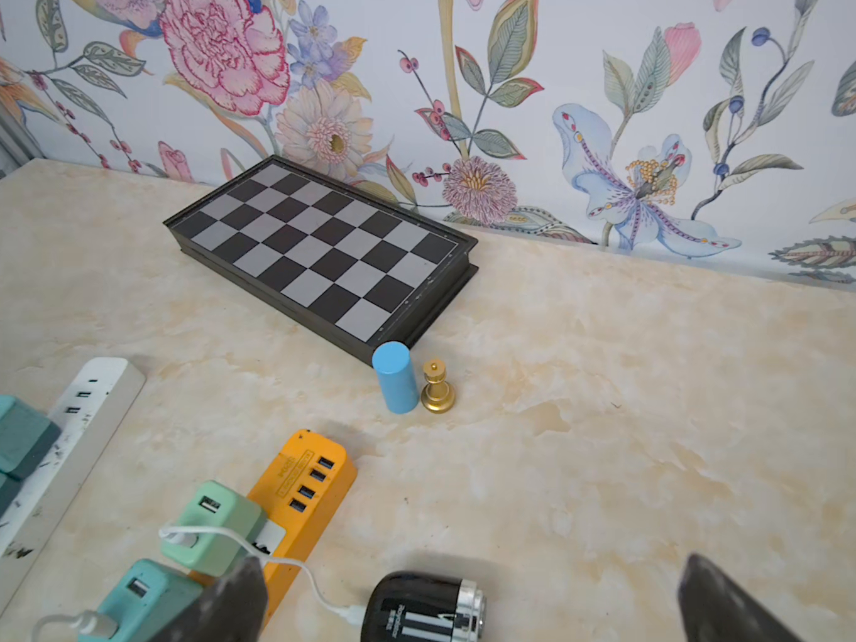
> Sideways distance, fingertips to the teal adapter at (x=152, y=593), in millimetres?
Left by 164 mm
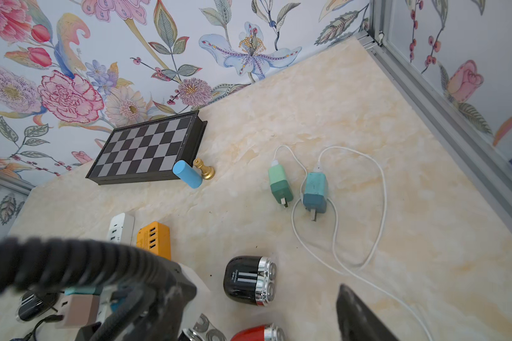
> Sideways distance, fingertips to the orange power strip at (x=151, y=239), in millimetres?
Left by 197 mm
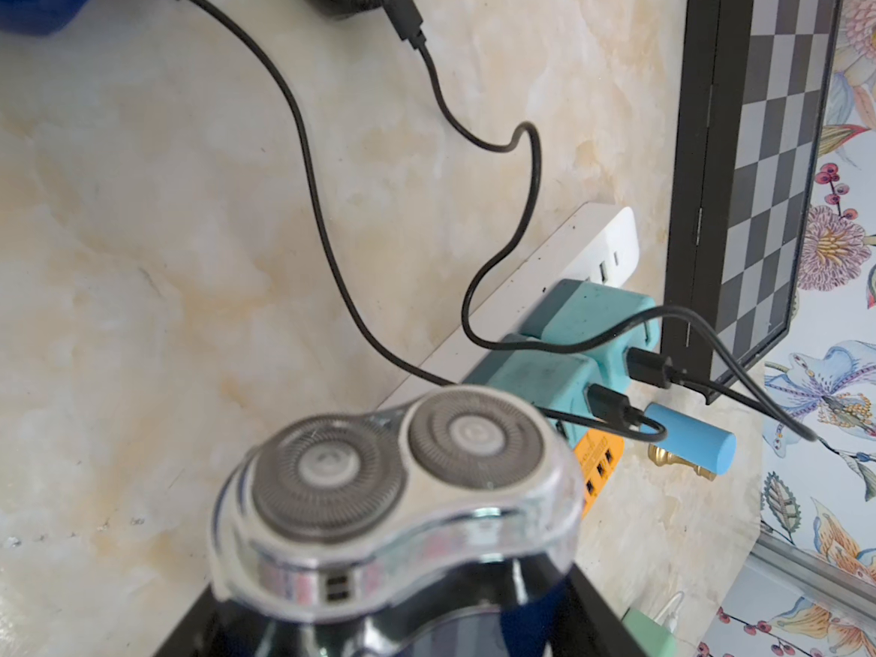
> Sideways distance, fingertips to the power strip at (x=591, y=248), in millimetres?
Right by 97 mm
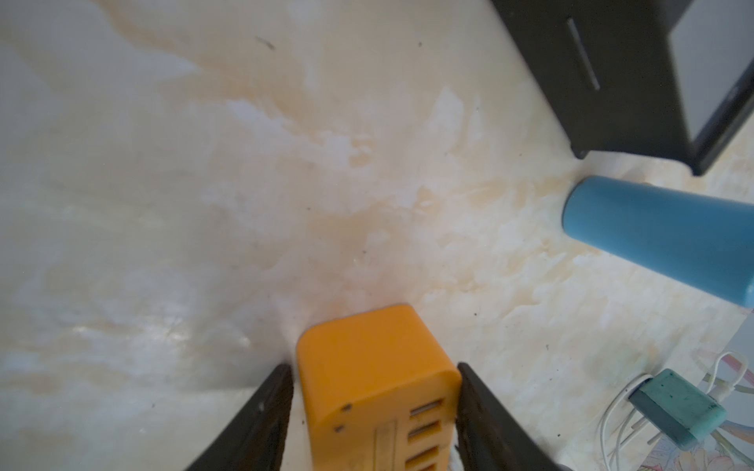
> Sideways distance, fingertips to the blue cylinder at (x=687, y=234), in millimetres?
Right by 104 mm
